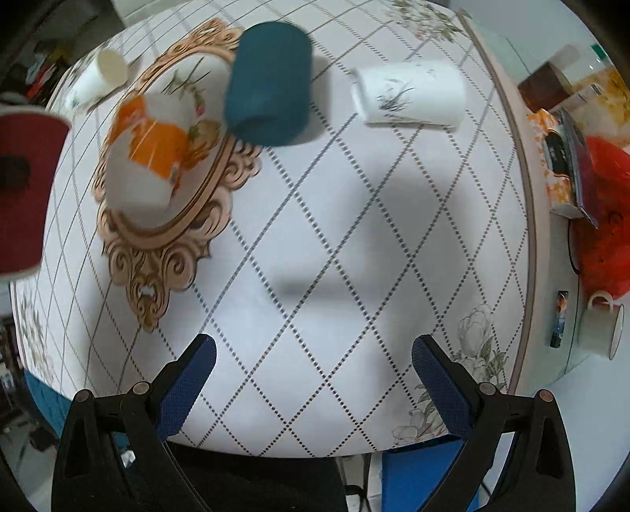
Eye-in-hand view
The vector from the round table at pixel (315, 236) to the white printed cup at pixel (409, 96) has a length of 15.9 centimeters.
The distance from the camera to the white printed cup at pixel (409, 96) is 16.4 centimeters.
From the lens, the round table at pixel (315, 236) is about 21.4 centimeters away.
The vector from the spot at pixel (400, 409) to the ornate oval tray at pixel (157, 244) has a length of 30.9 centimeters.
